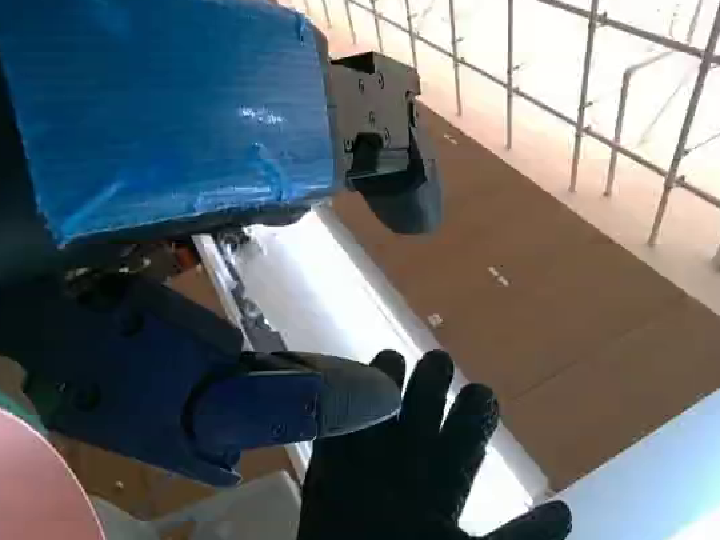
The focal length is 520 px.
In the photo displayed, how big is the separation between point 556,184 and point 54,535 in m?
2.83

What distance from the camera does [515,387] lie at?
1.77 m

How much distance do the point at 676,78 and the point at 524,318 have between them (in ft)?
4.30

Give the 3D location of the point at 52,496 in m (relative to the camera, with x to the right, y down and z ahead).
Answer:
(-0.187, 0.138, 0.304)

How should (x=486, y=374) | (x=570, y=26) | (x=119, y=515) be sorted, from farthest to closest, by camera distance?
(x=570, y=26) > (x=486, y=374) > (x=119, y=515)

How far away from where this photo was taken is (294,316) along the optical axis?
2495mm

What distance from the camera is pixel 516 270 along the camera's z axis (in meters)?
2.08

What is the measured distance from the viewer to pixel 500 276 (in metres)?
2.08

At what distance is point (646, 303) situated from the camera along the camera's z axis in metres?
1.86

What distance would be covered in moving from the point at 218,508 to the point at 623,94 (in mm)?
2451

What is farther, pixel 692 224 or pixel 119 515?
pixel 692 224

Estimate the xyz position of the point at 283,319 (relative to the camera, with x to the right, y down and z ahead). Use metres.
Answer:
(-0.370, 0.239, 2.509)

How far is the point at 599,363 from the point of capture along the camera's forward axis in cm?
175.1

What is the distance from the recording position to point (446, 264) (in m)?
2.20

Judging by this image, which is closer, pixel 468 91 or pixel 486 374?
pixel 486 374

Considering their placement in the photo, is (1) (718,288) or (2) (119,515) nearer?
(2) (119,515)

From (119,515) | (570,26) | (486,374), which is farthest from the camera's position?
(570,26)

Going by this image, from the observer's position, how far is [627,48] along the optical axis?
2428mm

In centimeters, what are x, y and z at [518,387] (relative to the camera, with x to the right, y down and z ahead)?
(53.1, 39.7, 176.5)

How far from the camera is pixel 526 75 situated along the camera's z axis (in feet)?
9.76

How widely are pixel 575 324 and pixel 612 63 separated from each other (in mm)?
1399

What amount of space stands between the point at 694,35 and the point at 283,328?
6.906 feet

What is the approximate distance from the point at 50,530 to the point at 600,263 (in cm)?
204.4
